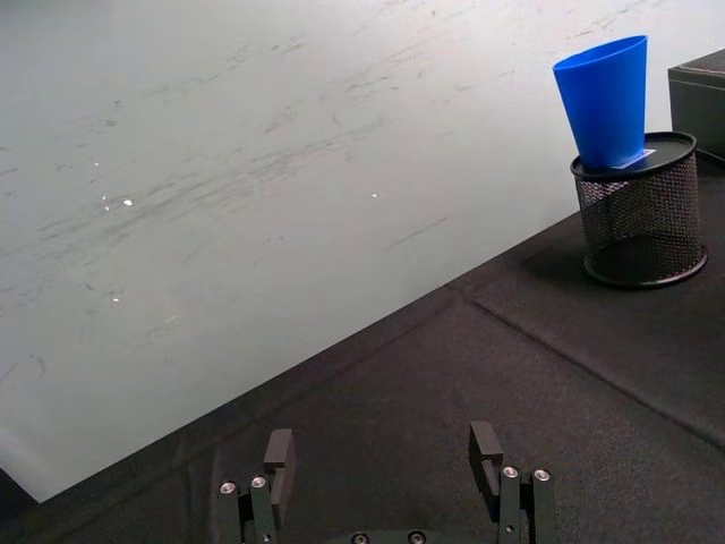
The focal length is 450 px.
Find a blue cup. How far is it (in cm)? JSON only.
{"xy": [600, 82], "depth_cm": 31.1}
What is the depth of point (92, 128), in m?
0.560
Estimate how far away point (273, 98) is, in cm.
61.2
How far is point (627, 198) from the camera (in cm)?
33.0
